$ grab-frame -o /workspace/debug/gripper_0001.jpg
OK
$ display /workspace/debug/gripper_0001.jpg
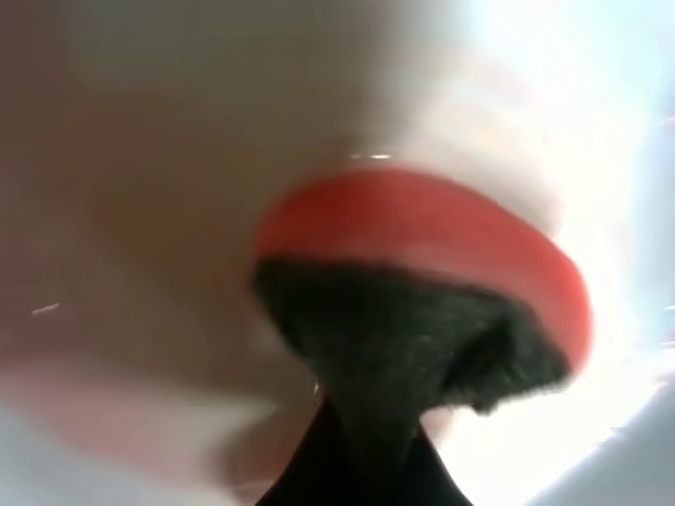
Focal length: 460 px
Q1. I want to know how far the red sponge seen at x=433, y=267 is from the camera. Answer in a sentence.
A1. The red sponge seen at x=433, y=267 sits about 0.079 m away.

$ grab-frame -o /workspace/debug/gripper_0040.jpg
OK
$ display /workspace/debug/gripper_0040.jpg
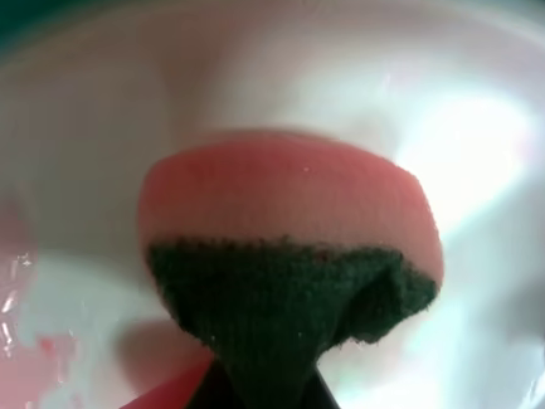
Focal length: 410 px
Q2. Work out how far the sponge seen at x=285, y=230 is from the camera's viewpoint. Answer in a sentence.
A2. I'd say 0.080 m.

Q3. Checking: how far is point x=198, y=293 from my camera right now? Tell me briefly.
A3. Depth: 0.078 m.

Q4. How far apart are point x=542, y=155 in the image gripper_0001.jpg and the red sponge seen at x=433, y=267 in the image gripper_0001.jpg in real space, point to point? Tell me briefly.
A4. About 0.026 m apart.

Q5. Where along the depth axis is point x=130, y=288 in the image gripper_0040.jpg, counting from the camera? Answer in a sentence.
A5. That's 0.091 m.

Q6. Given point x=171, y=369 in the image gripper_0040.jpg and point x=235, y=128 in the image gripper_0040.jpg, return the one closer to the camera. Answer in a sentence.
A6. Point x=235, y=128 in the image gripper_0040.jpg sits closer.

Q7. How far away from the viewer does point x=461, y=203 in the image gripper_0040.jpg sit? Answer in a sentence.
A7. That's 0.092 m.

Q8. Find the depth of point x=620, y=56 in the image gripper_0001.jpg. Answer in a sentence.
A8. It's about 0.065 m away.

